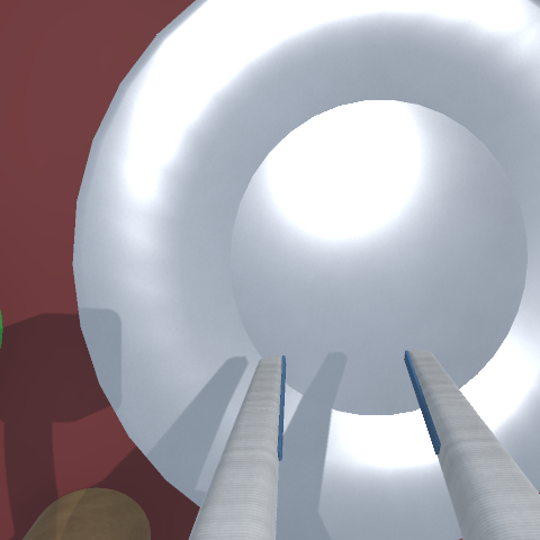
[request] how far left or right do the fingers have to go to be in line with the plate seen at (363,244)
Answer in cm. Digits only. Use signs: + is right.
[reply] 1.3
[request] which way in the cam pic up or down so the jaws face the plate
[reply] up
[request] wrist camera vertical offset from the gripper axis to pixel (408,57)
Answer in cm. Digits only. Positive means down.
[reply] -8.0
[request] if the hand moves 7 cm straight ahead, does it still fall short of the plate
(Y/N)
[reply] N.
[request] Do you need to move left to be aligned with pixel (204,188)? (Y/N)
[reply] Y.
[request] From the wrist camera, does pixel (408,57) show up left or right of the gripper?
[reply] right
